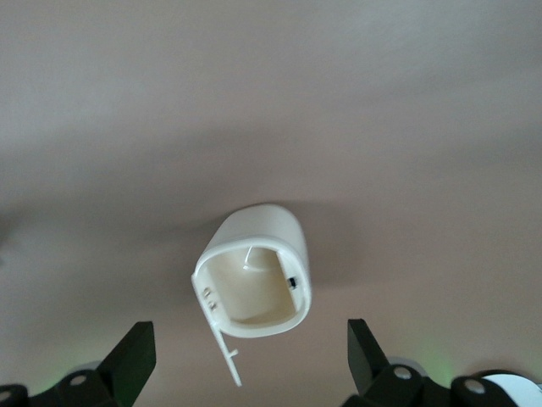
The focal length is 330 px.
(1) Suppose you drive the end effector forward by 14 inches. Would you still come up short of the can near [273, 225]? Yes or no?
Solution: no
